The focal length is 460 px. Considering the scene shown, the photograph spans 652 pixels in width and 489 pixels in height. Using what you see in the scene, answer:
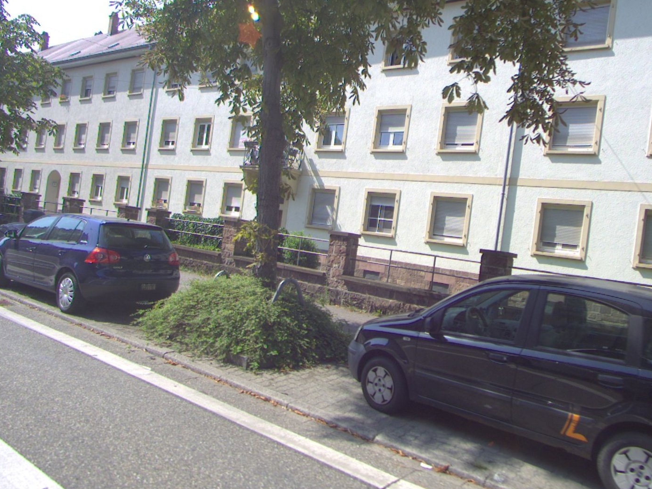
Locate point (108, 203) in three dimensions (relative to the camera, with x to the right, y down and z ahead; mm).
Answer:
(-12429, -2299, 28173)

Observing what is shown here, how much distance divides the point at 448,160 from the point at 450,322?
12.0 m

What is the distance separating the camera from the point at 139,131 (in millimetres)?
26775

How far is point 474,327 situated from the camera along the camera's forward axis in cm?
425

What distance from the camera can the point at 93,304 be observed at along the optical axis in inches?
301

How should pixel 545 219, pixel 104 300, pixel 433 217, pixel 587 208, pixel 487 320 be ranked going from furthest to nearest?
pixel 433 217 > pixel 545 219 > pixel 587 208 > pixel 104 300 > pixel 487 320

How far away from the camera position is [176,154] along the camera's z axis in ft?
80.9

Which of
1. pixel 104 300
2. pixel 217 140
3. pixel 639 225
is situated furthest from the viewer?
pixel 217 140

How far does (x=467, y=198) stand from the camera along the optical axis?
590 inches

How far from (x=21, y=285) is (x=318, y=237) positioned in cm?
1075

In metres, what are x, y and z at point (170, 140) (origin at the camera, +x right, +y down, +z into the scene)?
(-8.03, -5.23, 25.21)

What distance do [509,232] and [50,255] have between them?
1187 cm

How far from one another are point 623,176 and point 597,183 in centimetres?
67

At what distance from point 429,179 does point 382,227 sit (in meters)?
2.49

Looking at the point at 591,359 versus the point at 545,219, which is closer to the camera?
the point at 591,359

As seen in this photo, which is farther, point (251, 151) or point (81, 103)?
point (81, 103)

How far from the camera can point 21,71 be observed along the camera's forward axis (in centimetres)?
1218

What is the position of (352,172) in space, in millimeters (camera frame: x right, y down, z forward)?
(1049, -2653, 17846)

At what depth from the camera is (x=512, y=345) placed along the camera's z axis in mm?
4930

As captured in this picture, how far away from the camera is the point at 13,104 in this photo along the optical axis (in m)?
13.1

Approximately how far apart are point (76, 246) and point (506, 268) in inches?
285

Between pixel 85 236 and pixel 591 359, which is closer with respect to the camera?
pixel 591 359

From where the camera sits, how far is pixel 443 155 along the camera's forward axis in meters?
15.6
